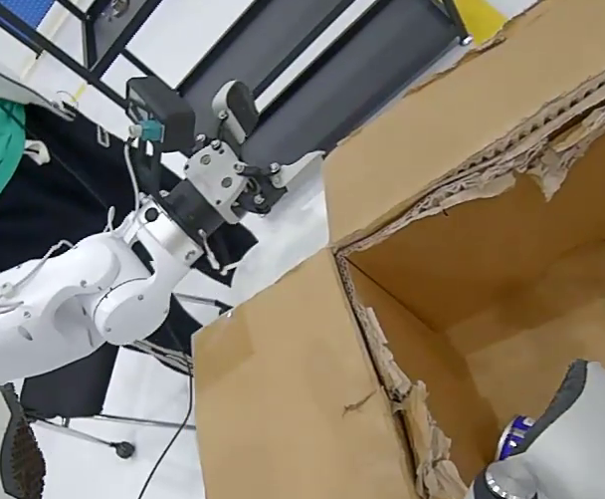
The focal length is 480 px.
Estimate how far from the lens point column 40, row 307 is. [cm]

42.7

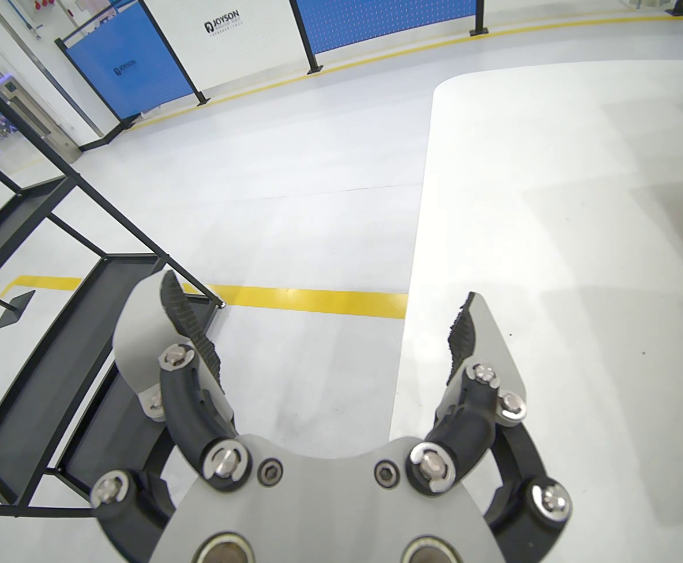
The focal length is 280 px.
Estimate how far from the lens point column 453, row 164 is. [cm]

35.1

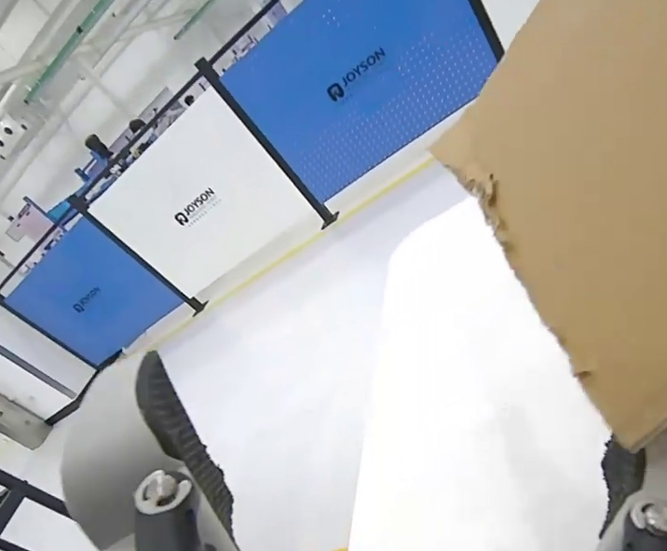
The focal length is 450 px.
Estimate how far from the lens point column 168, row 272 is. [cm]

374.5

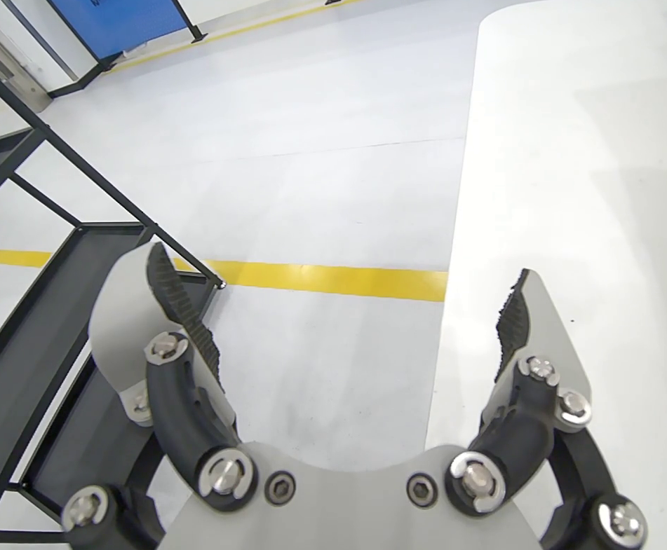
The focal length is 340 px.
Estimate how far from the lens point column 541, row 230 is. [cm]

25.5

